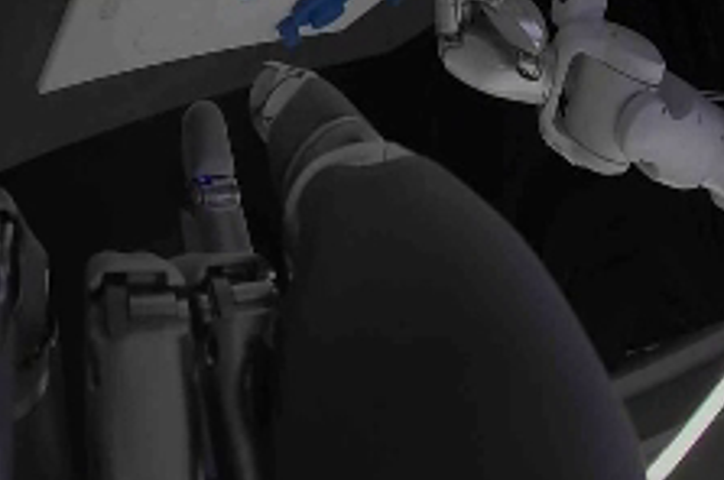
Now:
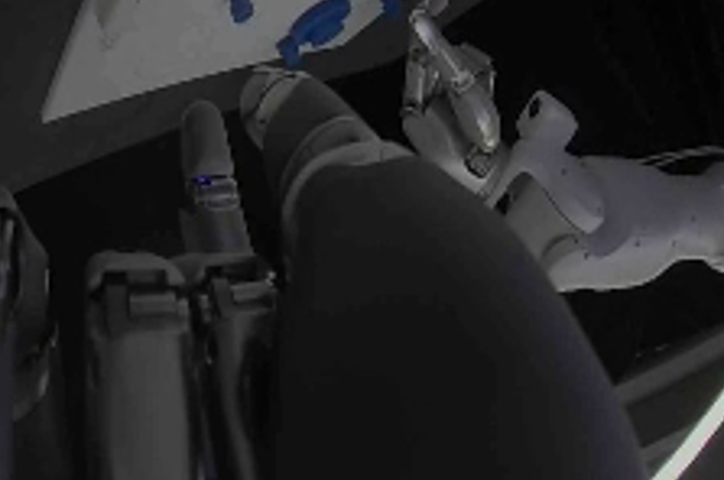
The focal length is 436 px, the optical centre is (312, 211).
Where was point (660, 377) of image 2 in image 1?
[651, 376]
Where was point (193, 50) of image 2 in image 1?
[194, 24]
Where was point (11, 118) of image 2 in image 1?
[9, 85]
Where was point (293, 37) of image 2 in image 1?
[295, 17]
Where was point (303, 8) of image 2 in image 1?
out of view
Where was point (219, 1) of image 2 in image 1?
out of view
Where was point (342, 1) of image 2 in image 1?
out of view
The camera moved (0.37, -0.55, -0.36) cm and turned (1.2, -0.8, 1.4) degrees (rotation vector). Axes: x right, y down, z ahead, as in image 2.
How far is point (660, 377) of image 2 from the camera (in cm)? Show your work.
In image 1: (651, 376)
Lens distortion: too large to triangulate
Depth ≈ 199.5 cm
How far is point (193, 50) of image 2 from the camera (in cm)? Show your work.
In image 1: (194, 24)
Lens distortion: too large to triangulate
Depth ≈ 32.5 cm
